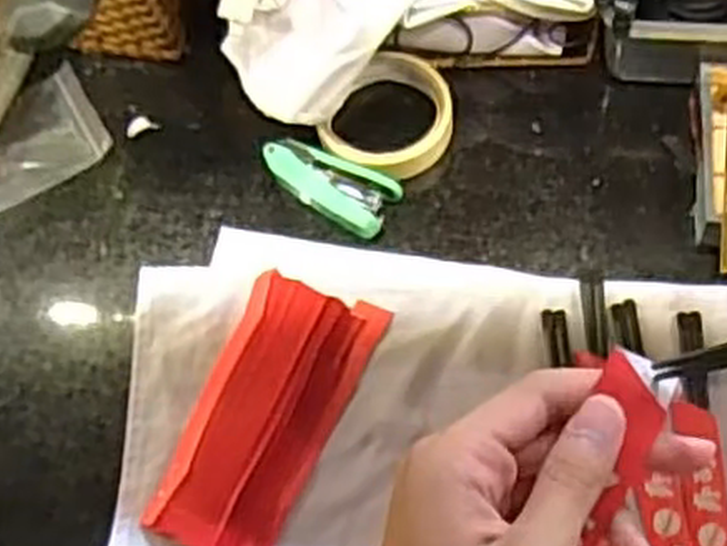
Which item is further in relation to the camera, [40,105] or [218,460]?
[40,105]

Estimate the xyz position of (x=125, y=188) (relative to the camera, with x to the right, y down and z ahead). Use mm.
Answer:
(-151, -53, 706)

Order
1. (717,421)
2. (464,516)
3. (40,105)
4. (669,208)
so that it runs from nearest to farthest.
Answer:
(464,516), (717,421), (669,208), (40,105)

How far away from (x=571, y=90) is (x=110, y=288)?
0.332 m

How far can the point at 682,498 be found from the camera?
574 mm

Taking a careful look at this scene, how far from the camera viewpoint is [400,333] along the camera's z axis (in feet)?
2.094

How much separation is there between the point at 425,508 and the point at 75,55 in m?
0.527

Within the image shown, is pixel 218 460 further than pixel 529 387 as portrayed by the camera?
Yes

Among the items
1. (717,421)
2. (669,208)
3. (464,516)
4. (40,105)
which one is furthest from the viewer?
(40,105)

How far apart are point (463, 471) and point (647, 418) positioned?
64 mm

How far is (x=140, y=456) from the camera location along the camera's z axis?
0.630m

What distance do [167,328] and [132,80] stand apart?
7.29 inches

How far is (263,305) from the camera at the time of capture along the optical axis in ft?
2.109

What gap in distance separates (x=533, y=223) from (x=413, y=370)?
126 millimetres

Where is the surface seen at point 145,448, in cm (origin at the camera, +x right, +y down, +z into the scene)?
(-12.7, 10.5, 63.2)

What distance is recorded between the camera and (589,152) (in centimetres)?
68.1

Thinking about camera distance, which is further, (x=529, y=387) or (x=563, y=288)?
(x=563, y=288)

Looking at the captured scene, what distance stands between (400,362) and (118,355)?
0.172 m

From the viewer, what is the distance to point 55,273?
689 millimetres

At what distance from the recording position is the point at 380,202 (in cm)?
67.3

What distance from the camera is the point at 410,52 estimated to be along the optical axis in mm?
700

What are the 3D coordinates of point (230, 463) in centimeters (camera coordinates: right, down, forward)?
(-7.5, 11.0, 60.5)

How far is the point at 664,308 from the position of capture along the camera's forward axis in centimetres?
62.1
